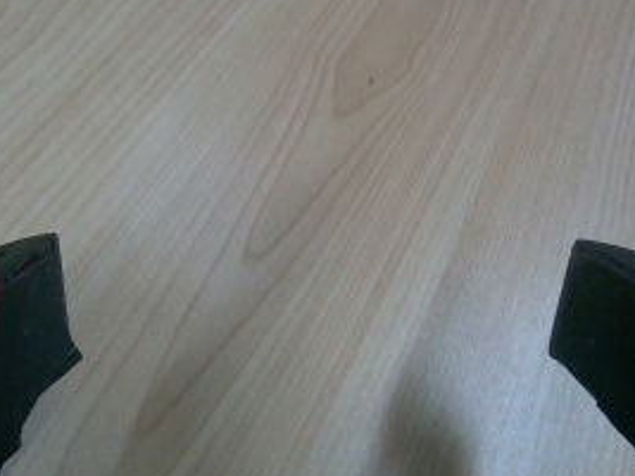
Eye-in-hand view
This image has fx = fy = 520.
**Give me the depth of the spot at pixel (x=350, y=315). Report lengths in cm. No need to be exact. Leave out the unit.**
13

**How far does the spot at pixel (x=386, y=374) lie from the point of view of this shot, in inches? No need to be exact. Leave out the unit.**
5

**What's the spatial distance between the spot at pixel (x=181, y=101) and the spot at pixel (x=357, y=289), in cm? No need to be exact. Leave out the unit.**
8

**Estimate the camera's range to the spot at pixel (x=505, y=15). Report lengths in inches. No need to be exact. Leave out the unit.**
8

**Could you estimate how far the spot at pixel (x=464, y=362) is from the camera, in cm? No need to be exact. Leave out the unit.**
13

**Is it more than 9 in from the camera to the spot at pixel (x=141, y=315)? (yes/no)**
no

